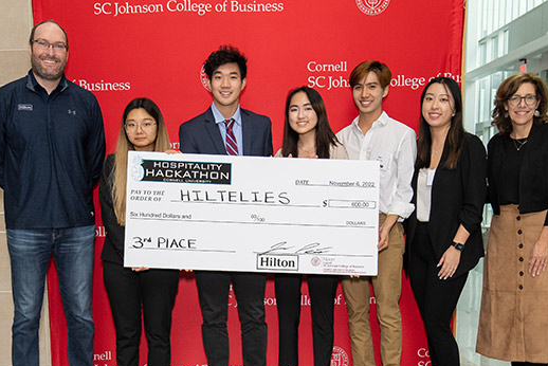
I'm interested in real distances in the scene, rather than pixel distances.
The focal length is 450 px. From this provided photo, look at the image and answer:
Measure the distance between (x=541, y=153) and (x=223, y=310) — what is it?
1784 mm

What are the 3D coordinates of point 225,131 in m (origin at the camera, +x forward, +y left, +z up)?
(2.44, 0.26, 0.28)

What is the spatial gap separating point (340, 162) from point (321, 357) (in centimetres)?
105

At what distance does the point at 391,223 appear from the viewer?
228 cm

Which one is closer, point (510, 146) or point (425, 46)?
point (510, 146)

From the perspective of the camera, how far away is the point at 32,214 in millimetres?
2291

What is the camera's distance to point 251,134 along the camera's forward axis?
2.43 meters

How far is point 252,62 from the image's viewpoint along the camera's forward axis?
270cm

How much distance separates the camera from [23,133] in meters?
2.28

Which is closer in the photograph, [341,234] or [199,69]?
[341,234]

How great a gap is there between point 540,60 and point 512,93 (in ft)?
28.2

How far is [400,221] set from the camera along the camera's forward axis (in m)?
2.34

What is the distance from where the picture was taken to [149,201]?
2.25 meters

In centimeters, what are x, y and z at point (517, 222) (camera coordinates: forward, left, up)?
(220, -122, -20)

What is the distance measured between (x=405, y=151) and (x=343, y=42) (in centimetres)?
81

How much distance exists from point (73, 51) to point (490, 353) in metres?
2.91

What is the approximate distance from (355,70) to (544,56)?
869 cm

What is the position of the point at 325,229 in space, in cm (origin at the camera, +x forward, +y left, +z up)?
(223, -26, -23)

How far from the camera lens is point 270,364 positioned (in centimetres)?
276

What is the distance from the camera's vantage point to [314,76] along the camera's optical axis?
2.69 metres
